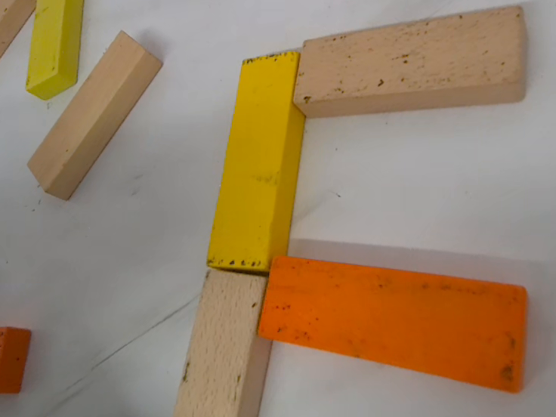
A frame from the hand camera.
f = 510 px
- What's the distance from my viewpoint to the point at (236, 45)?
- 258 mm.
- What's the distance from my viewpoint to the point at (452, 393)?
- 161 mm.
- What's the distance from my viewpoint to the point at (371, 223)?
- 192 mm.
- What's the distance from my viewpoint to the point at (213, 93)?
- 257 mm.
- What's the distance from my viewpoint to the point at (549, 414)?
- 146 mm.
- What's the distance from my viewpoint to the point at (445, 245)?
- 175 mm.
